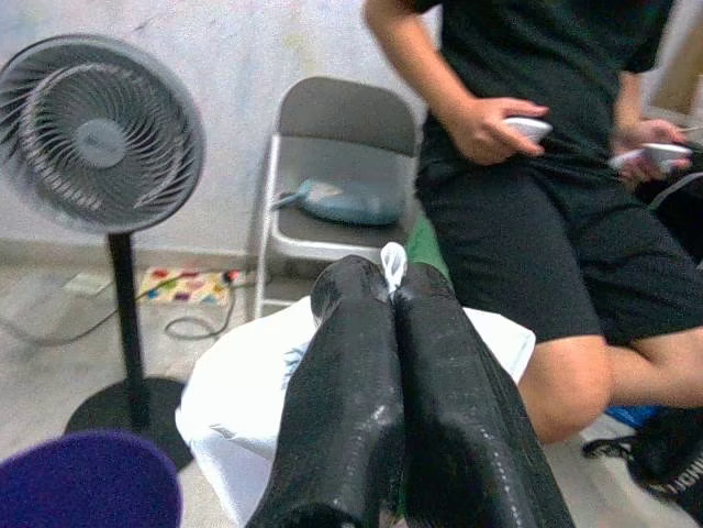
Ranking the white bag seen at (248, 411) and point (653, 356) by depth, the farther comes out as point (653, 356).
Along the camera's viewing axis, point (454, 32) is 730 mm out.
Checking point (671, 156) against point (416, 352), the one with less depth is point (416, 352).
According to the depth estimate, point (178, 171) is 655 mm from the camera.
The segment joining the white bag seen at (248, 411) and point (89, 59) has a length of 642 mm.
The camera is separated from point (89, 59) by 574 mm.
